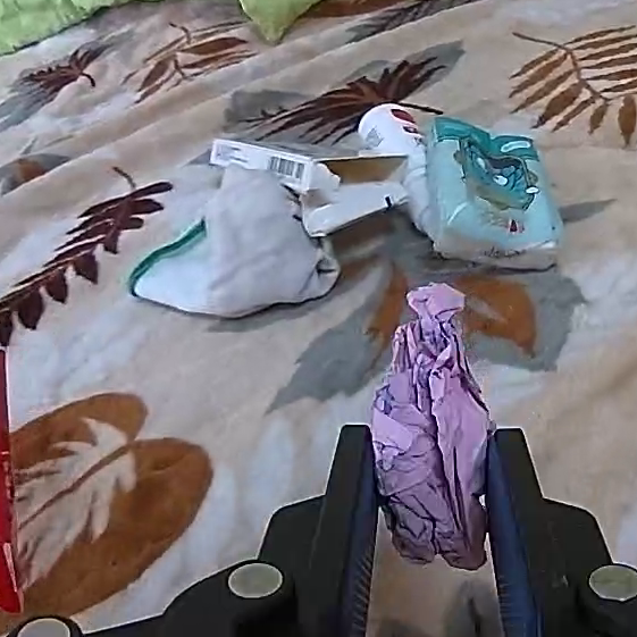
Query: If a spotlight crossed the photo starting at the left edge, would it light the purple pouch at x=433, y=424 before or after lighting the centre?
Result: After
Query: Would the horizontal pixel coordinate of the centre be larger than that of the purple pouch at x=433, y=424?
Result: No
